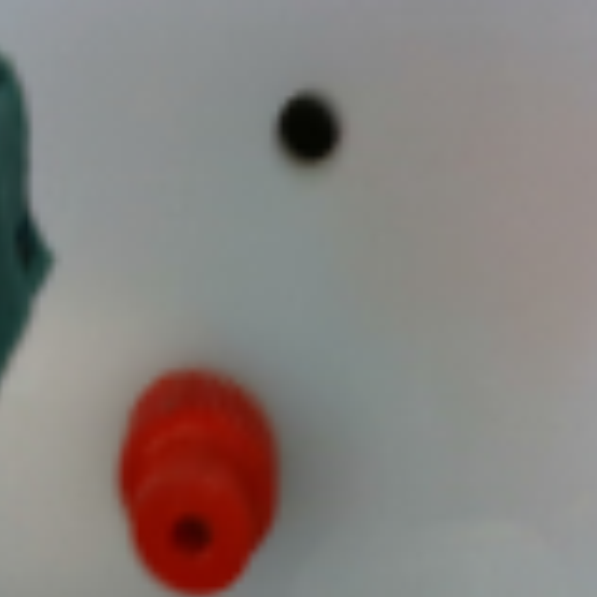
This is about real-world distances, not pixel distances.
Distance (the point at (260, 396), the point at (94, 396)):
0.104 meters
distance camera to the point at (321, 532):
0.357 meters
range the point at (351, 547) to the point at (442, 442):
0.098 meters
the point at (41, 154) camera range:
0.296 meters
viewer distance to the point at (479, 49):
0.271 meters
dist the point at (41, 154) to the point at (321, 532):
0.292 meters
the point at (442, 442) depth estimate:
0.336 meters
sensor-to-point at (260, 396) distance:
0.329 meters
